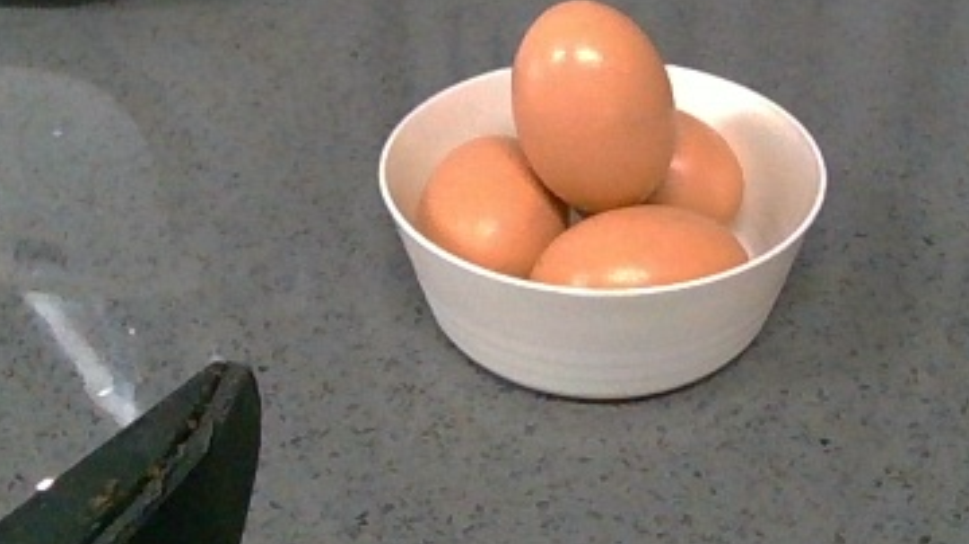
Is the white bowl at x=604, y=321 left or right of the gripper, and by how much in cm? Digits only. Count right as positive.
-0.5
